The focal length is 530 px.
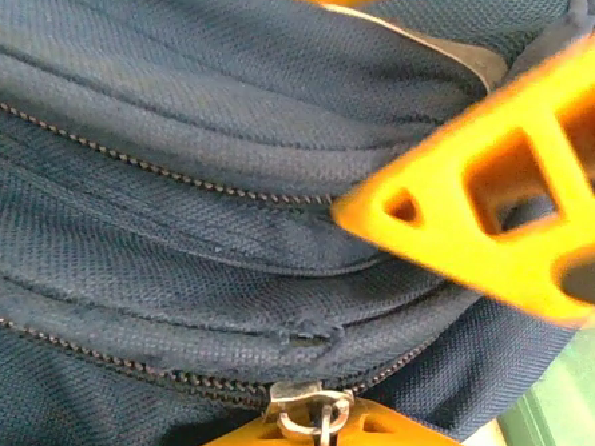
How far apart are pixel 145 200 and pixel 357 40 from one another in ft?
0.14

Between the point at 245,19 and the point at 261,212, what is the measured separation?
3.0cm

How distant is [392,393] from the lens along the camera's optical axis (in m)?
0.10

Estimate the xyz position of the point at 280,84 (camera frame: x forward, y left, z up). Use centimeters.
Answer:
(8.5, 0.3, 2.2)

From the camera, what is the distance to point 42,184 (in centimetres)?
8.1

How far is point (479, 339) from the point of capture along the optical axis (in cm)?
10.1

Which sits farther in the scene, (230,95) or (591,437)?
(591,437)

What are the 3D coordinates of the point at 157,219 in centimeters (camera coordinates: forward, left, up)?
(7.9, 2.1, 0.0)

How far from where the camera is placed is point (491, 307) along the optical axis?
0.10 m

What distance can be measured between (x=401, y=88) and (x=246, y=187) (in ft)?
0.10

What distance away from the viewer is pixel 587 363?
0.21m

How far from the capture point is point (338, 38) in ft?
0.28

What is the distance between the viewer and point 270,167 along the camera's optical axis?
7.6 centimetres

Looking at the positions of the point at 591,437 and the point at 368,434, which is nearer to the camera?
the point at 368,434

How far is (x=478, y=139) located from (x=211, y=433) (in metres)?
0.07

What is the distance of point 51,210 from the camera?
0.08 metres

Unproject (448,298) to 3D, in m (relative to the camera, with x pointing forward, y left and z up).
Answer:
(0.086, -0.025, -0.013)

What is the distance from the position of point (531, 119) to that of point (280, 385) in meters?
0.06

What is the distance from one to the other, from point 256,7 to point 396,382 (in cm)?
7.1

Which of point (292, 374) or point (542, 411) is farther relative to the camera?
point (542, 411)

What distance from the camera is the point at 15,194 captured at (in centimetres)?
8.2
